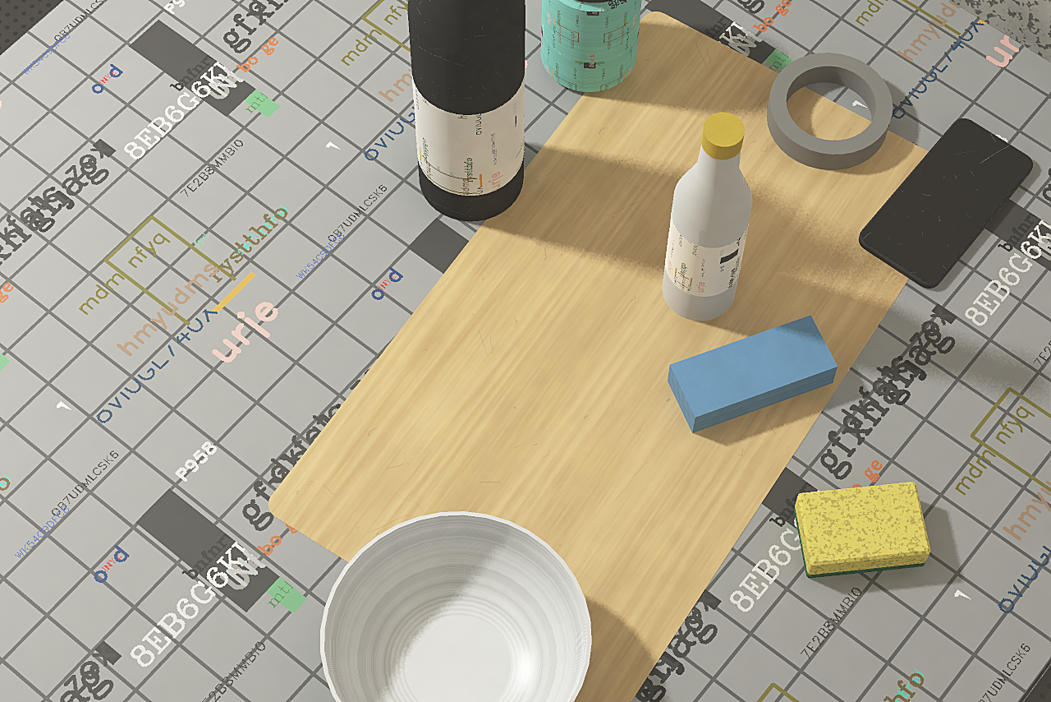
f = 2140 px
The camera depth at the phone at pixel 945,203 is 1.78 meters.
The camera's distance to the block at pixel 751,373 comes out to 1.68 meters.
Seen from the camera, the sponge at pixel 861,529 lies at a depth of 1.62 meters.
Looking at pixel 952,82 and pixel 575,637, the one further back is pixel 952,82.
